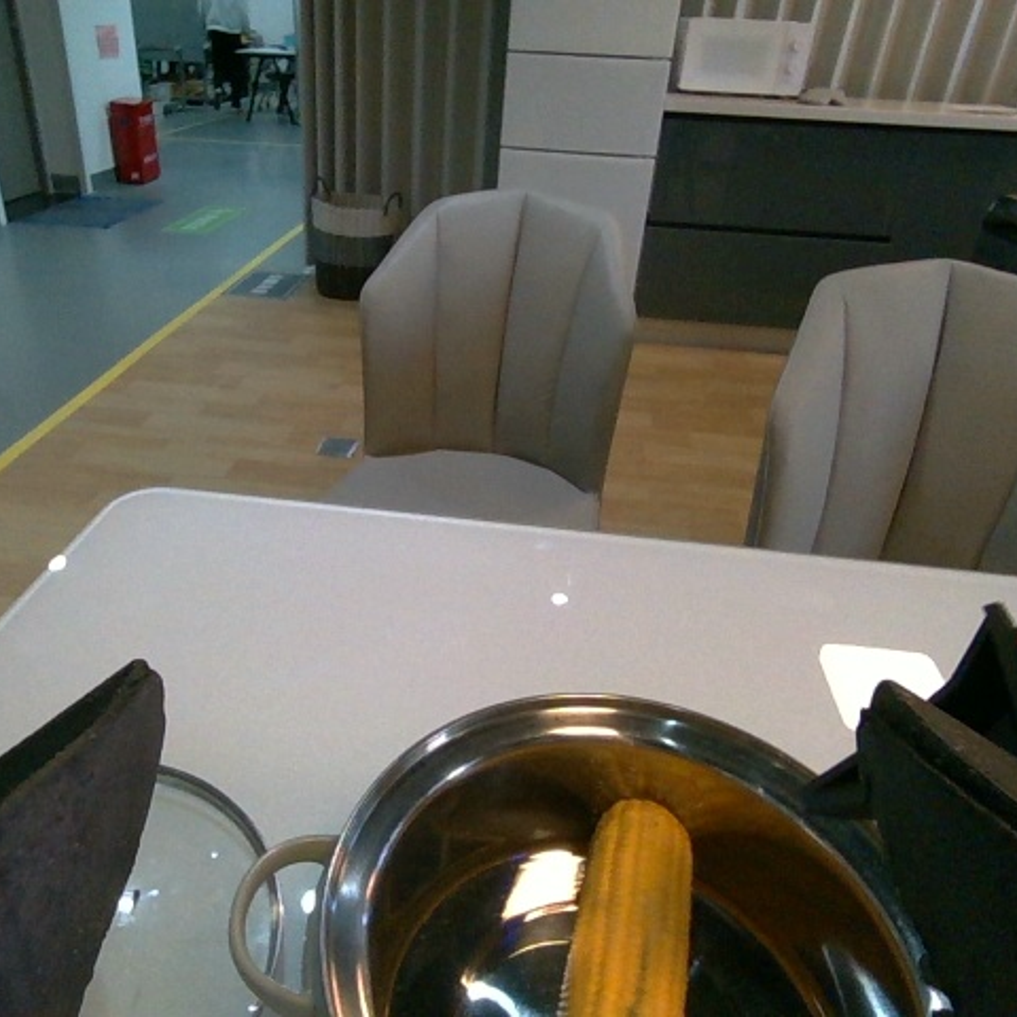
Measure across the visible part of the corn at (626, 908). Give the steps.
Physical size ≈ 4.8 cm
Edges: (580, 906), (692, 913)
Size in pixels = sqrt((692 - 580)^2 + (913 - 906)^2) = 112 px
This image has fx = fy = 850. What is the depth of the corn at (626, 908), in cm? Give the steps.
Distance from the camera = focal length * physical size / size in pixels = 850 * 4.8 / 112 = 36.4 cm
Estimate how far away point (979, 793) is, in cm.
8.0
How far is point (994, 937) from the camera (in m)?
0.079
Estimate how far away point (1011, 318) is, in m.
1.084
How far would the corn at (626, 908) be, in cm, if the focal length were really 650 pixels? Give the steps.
Distance from the camera = focal length * physical size / size in pixels = 650 * 4.8 / 112 = 27.9 cm
